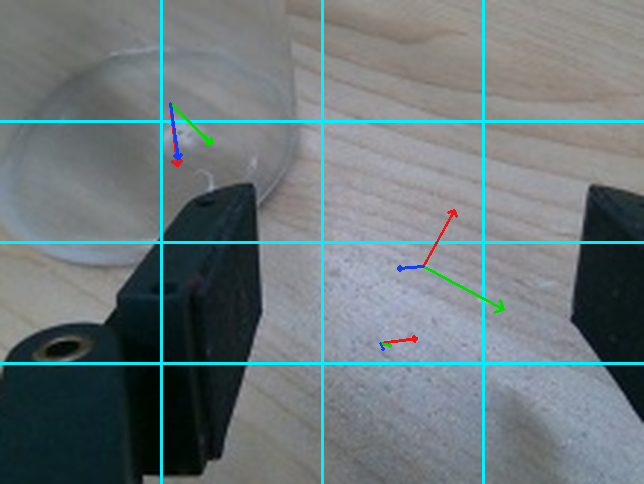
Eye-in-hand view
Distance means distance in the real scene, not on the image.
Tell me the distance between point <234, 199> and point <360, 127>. 7.8cm
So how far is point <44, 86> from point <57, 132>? 1.1cm
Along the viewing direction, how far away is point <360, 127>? 16.5cm
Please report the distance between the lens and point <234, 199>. 9.4cm
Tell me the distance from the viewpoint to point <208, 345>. 7.2cm
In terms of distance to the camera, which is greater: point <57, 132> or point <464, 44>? point <464, 44>
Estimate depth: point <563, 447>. 11.4cm
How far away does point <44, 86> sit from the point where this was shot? 10.3cm
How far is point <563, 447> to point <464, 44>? 11.6cm
